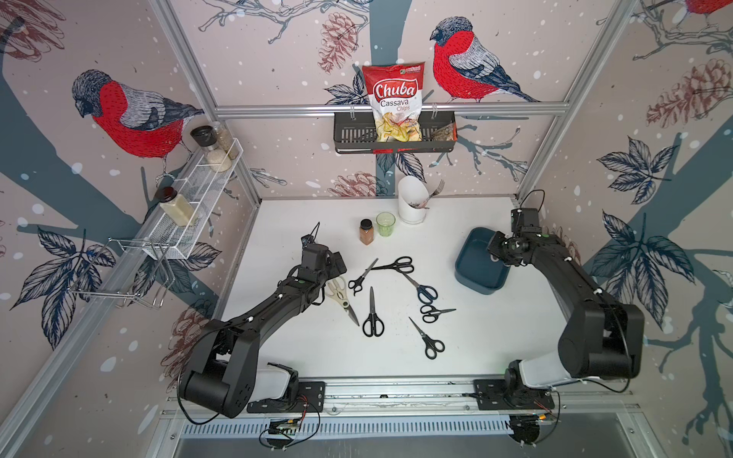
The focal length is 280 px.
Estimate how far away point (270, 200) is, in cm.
125.3
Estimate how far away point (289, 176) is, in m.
1.199
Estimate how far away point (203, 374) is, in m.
0.429
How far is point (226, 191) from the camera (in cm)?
106.5
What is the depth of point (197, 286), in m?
0.886
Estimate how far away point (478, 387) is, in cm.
75.3
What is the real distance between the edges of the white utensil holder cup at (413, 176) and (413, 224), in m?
0.190
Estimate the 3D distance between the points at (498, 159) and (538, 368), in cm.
82.6
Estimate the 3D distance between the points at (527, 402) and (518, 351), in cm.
15.7
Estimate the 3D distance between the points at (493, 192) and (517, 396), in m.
0.828
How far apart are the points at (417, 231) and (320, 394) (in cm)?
65.1
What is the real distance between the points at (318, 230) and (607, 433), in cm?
91.1
